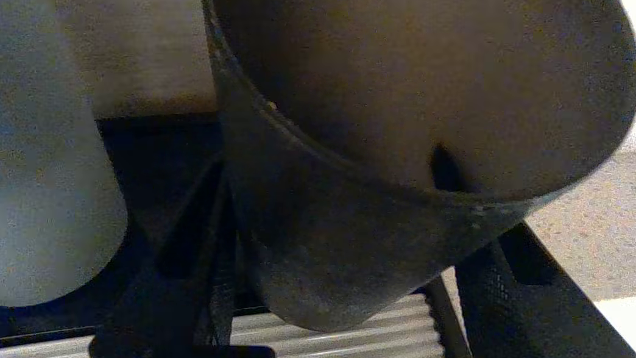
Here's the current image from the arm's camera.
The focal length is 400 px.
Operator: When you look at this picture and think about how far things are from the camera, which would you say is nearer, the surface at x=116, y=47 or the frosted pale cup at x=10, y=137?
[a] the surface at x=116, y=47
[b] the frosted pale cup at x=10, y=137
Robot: [b] the frosted pale cup at x=10, y=137
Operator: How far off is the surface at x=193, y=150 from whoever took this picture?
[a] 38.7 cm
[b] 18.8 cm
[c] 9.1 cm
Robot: [b] 18.8 cm
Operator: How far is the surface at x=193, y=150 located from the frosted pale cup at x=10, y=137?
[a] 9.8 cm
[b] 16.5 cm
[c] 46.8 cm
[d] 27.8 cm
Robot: [a] 9.8 cm
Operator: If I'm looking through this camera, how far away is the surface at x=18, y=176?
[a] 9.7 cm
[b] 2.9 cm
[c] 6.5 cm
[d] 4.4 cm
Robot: [a] 9.7 cm
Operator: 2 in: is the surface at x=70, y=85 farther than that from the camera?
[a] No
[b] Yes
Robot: [b] Yes
